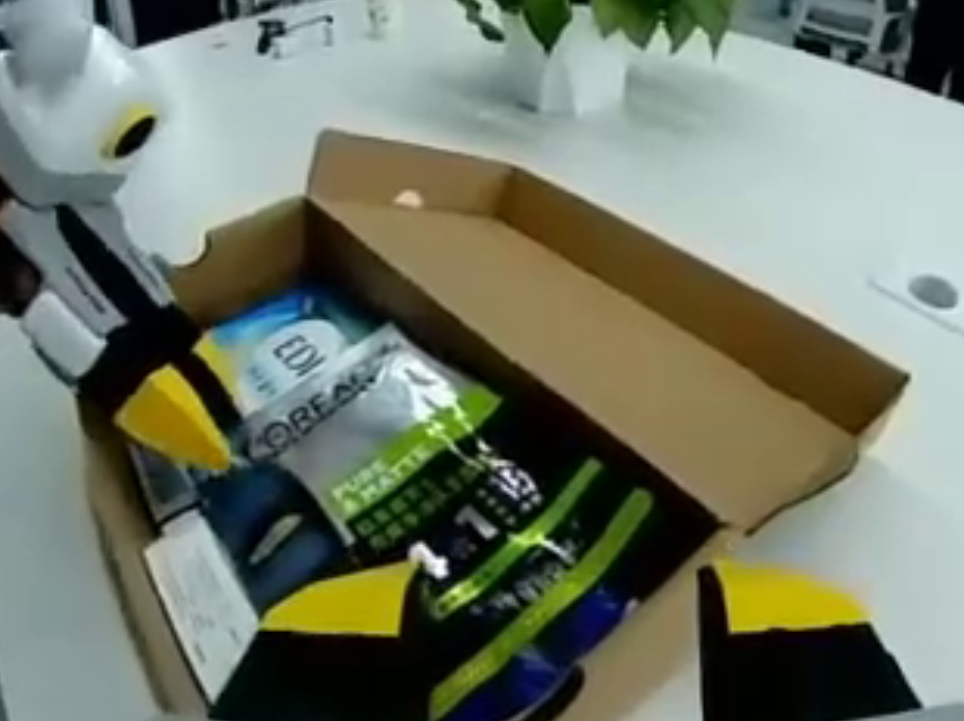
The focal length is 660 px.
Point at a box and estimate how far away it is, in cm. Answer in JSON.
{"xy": [726, 396], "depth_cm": 28.4}
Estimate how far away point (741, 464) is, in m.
0.218
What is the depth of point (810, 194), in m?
0.555
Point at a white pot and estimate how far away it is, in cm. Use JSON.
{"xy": [573, 79], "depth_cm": 69.0}
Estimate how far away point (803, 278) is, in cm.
44.1
